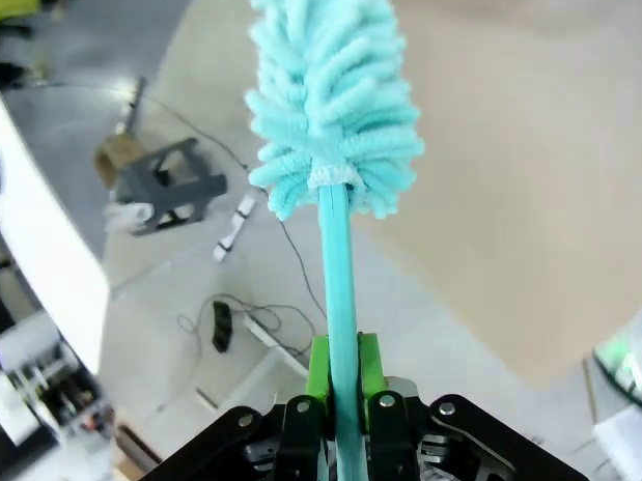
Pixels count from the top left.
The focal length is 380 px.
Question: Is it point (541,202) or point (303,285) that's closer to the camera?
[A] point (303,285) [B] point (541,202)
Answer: B

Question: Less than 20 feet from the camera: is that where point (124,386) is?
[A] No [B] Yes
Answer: B

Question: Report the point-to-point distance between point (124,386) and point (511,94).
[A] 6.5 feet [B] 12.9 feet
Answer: B

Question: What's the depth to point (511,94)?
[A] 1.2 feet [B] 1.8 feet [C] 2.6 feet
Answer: A

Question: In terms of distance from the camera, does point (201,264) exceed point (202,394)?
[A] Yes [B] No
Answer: B

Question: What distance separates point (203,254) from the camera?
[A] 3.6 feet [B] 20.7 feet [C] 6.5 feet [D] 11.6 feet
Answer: C

